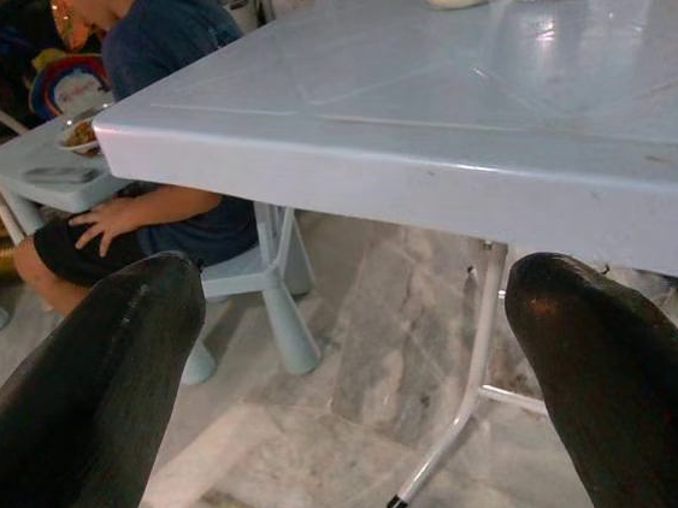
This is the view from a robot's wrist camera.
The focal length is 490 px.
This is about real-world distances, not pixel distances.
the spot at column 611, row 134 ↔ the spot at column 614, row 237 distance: 56 mm
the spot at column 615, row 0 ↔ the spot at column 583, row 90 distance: 171 mm
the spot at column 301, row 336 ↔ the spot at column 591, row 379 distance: 993 mm
